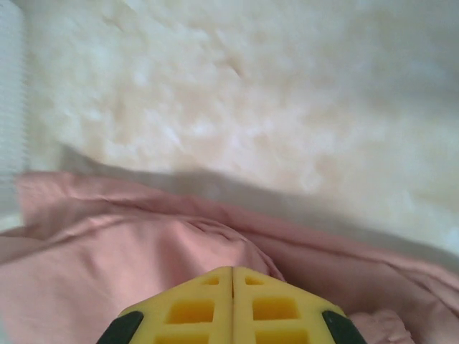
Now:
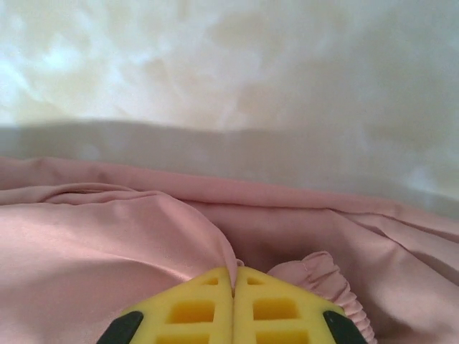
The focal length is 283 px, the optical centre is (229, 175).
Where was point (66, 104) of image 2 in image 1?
[202, 157]
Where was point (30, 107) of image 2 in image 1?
[180, 157]
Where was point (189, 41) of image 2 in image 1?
[285, 123]
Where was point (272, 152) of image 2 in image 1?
[338, 203]
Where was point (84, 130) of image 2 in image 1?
[212, 175]
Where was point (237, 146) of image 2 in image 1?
[314, 196]
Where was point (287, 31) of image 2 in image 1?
[354, 120]
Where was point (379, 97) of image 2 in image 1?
[423, 172]
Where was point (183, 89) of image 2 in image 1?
[279, 154]
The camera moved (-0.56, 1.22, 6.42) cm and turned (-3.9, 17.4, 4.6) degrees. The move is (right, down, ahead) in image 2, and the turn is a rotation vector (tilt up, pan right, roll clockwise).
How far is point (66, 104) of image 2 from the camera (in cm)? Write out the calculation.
Match in image 1: (202, 157)
Lens distortion: small
With the camera's turn undone = (202, 157) rotated by (3.9, -17.4, -4.6) degrees = (107, 141)
Parallax in x = 107 - 66 = 41 px
Pixels from centre = 107 - 229 = -122 px
Depth = (focal length · move right - pixels from centre · move ahead) / parallax = (283 · (-0.56) - (-122) · 6.42) / 41 = (-158.48 - (-783.24)) / 41 = 624.76 / 41 = 15.2 cm
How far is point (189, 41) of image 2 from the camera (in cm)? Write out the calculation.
Match in image 1: (285, 123)
Lens distortion: small
With the camera's turn undone = (285, 123) rotated by (3.9, -17.4, -4.6) degrees = (193, 102)
Parallax in y = 102 - 41 = 61 px
Pixels from centre = 102 - 175 = -73 px
Depth = (focal length · move down - pixels from centre · move ahead) / parallax = (283 · 1.22 - (-73) · 6.42) / 61 = (345.26 - (-468.66)) / 61 = 813.92 / 61 = 13.3 cm
